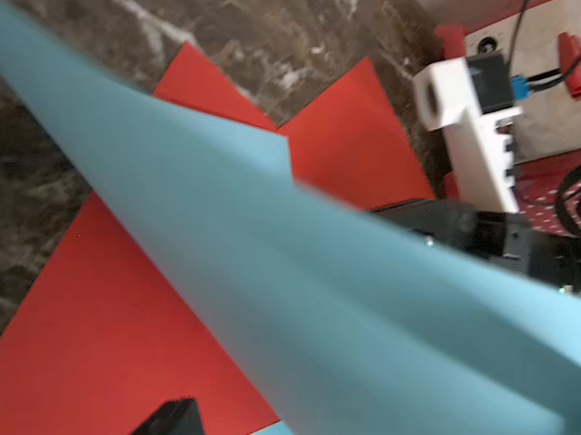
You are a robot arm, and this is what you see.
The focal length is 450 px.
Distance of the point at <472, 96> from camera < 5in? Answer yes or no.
no
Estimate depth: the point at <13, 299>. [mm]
158
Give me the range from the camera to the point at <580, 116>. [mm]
297
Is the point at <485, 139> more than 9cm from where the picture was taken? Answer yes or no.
yes
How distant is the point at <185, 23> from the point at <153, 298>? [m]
0.114
